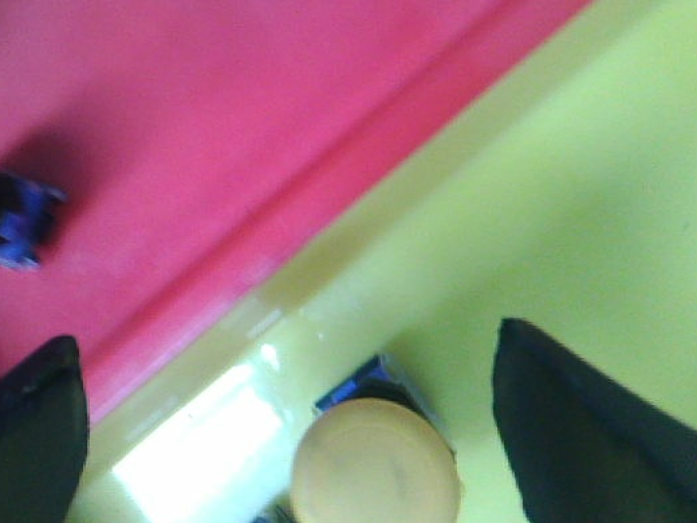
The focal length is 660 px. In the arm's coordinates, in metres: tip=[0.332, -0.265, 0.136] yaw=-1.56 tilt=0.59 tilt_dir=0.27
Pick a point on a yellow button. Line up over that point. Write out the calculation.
Yellow button: pixel (374, 470)
Where the gripper would land: (355, 360)
Gap right in the picture ≈ 0.009 m
Gap up in the picture ≈ -0.022 m
Picture right, in the arm's axes = (cos(yaw), sin(yaw)) = (cos(-1.56), sin(-1.56)) = (0.011, -1.000)
Picture up, in the arm's axes = (-sin(yaw), cos(yaw)) = (1.000, 0.011)
Move = gap right × picture right + gap up × picture up = 0.009 × (0.011, -1.000) + (-0.022) × (1.000, 0.011) = (-0.022, -0.009) m
New position = tip + move = (0.332, -0.265) + (-0.022, -0.009) = (0.310, -0.274) m
Length of the move = √((-0.022)² + (-0.009)²) = 0.024 m
Lined up before moving (within 0.02 m)? 0.024 ≥ 0.02, so no
